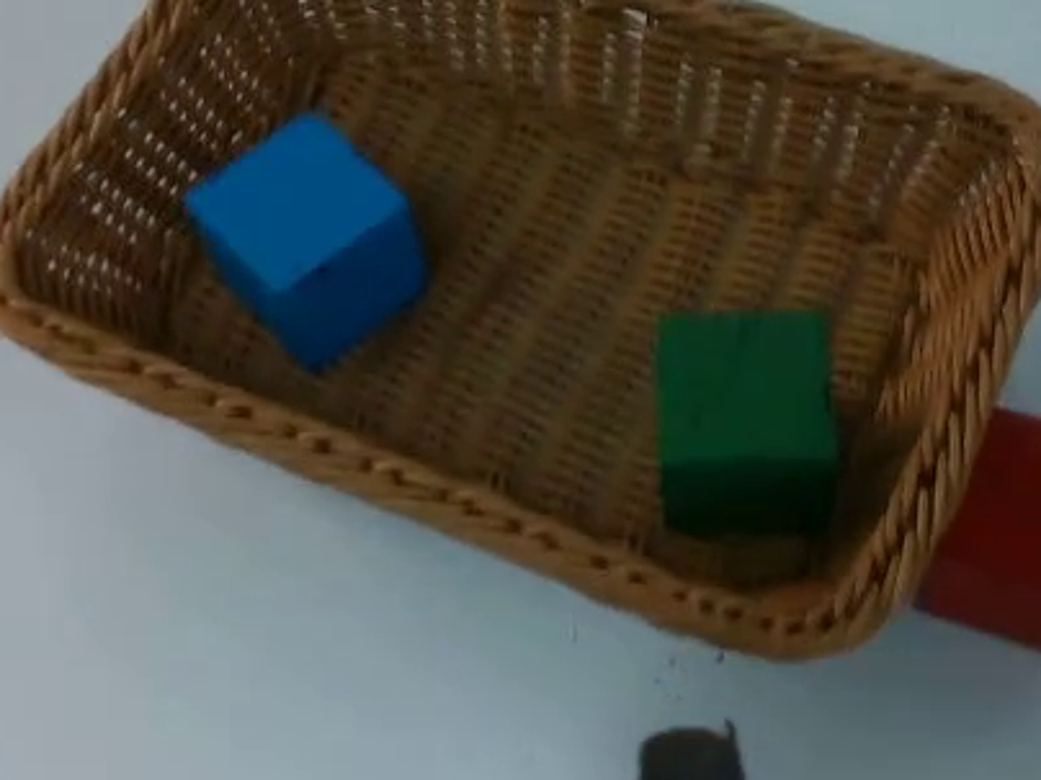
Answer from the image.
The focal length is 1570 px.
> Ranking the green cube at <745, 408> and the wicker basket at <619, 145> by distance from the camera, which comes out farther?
the wicker basket
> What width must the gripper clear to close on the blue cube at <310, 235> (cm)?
6.0cm
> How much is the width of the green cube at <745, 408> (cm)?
4.7cm
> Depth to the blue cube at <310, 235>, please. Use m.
0.466m
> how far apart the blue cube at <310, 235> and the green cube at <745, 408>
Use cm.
14.1cm
